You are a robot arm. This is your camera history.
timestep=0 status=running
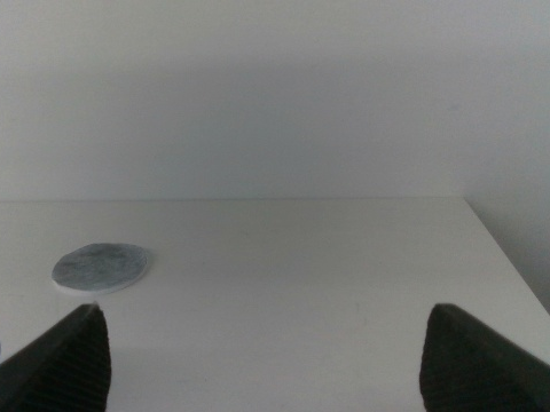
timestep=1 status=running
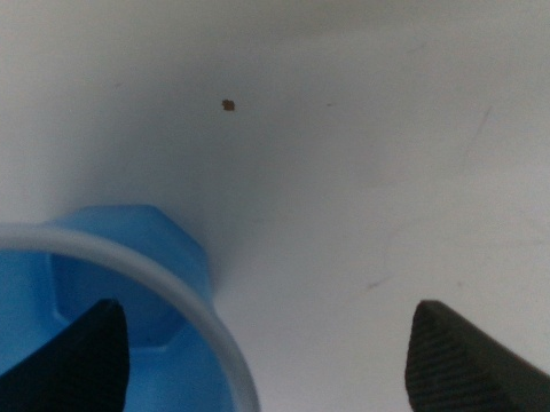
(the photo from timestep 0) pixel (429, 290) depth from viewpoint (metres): 0.477
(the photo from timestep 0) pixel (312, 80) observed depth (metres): 0.600
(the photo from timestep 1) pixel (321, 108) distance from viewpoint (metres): 0.146
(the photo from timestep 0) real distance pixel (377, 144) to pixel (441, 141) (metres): 0.074
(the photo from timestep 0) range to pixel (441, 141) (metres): 0.636
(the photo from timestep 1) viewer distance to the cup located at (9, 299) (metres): 0.134
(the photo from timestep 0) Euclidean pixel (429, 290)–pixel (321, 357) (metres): 0.139
